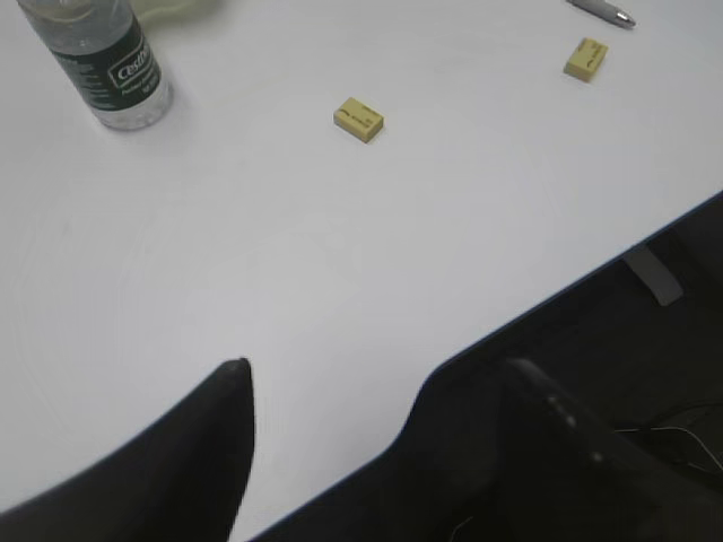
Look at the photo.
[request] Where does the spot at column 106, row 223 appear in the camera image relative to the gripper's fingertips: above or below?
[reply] The spot at column 106, row 223 appears above the gripper's fingertips in the camera image.
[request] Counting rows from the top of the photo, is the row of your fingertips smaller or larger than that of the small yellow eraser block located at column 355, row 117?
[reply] The row number is larger for the fingertips.
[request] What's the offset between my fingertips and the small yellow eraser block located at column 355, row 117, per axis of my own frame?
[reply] It needs 1 centimetre to the left, 2 centimetres up and 31 centimetres forward.
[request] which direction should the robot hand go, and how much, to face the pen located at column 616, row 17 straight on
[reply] Go 20 centimetres to the right and 9 centimetres up.
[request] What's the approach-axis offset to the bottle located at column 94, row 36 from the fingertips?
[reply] That'd be 26 centimetres.
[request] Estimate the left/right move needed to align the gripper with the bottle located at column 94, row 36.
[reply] Roughly 17 centimetres to the left.
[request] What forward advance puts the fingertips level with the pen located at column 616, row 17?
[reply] Approximately 39 centimetres.
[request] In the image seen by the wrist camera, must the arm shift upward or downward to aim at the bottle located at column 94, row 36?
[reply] Up in the wrist-cam view.
